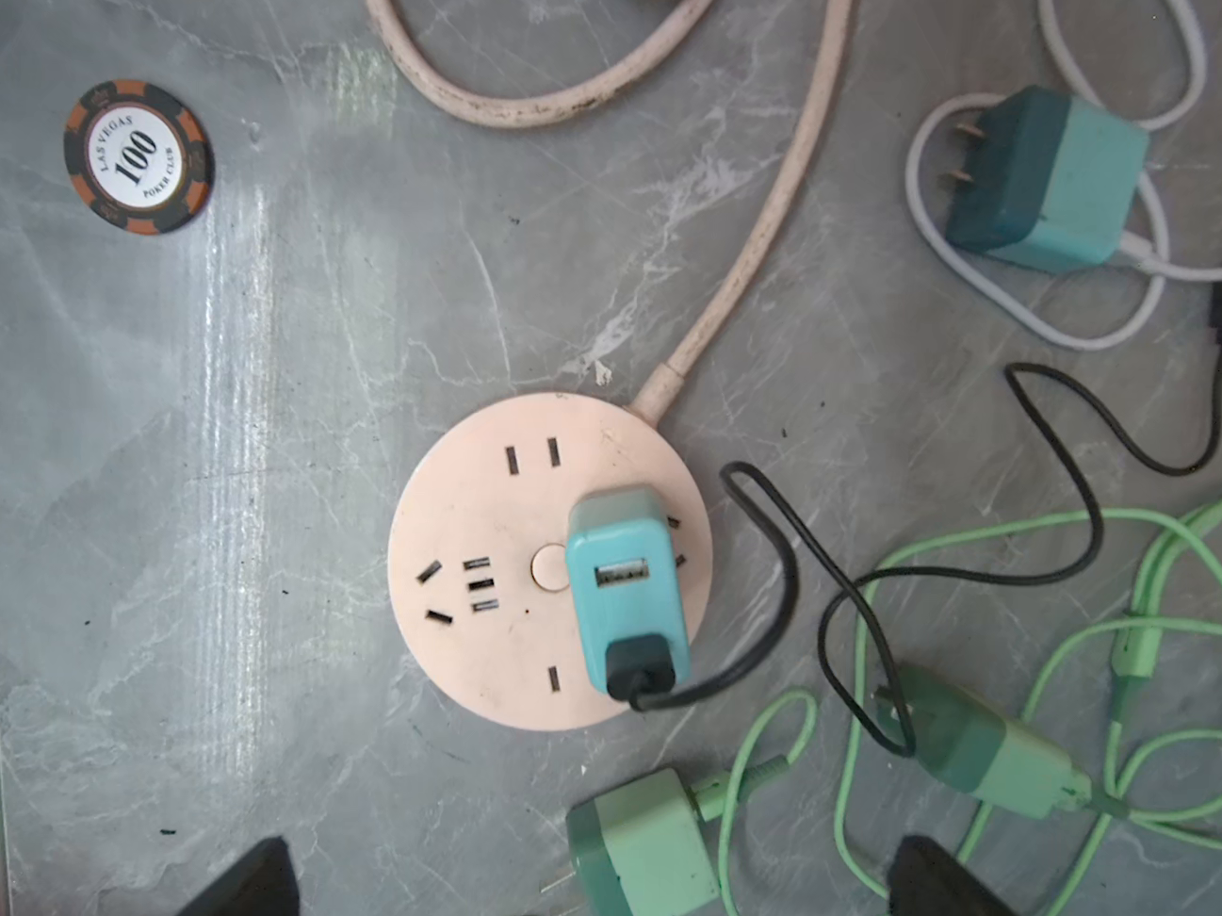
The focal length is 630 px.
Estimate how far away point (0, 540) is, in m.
0.203
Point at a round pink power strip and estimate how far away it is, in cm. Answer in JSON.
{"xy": [493, 568], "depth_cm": 19.3}
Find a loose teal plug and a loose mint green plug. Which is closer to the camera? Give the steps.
Loose teal plug: pixel (1050, 187), depth ≈ 19.4 cm
Loose mint green plug: pixel (645, 864), depth ≈ 21.8 cm
Comparison: 19.4 < 21.8
Closer to the camera: loose teal plug
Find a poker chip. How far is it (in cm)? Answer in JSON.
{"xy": [138, 155], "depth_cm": 18.8}
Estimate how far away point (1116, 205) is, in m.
0.199
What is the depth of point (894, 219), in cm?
21.8
